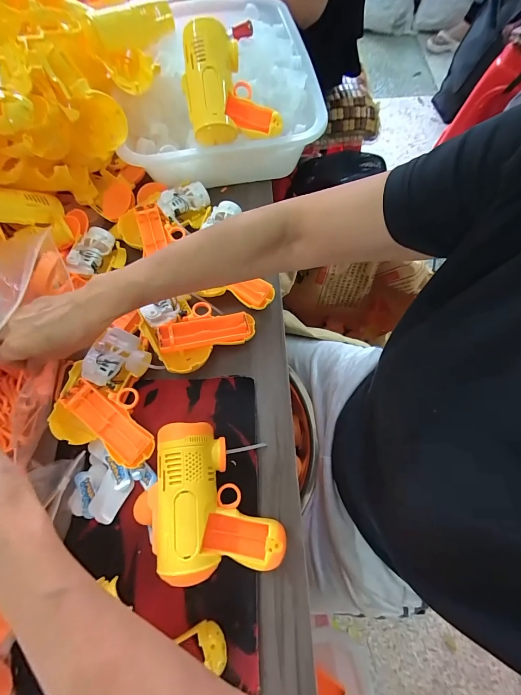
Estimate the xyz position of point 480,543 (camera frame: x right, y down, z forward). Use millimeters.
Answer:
(121, 108, 172)

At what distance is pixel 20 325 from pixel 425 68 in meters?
2.199

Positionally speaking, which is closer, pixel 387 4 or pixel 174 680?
pixel 174 680

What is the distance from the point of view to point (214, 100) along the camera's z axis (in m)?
0.380

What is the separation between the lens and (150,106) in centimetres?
42.8

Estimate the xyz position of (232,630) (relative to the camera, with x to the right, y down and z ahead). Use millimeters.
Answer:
(-27, 269, 298)

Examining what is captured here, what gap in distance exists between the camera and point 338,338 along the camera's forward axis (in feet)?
1.966

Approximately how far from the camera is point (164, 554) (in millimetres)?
277

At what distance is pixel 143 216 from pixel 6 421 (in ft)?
1.021

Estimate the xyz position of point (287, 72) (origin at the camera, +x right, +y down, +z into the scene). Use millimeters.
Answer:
(39, -401, 448)

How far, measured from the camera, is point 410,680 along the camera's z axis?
809mm

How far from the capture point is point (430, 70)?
157.8 cm

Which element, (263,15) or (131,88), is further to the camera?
(263,15)

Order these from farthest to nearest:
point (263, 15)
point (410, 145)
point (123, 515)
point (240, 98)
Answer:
1. point (410, 145)
2. point (263, 15)
3. point (240, 98)
4. point (123, 515)

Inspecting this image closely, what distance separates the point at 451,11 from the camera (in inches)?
63.97

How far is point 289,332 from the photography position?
61.1 centimetres

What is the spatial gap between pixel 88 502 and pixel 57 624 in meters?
0.175

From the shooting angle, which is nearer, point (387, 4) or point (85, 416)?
point (85, 416)

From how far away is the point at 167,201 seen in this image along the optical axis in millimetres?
442

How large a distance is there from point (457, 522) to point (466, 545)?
0.47 inches

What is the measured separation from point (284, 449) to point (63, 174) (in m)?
0.468

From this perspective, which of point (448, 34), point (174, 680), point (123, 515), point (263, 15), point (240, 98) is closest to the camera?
point (174, 680)

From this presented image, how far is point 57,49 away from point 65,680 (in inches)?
24.45
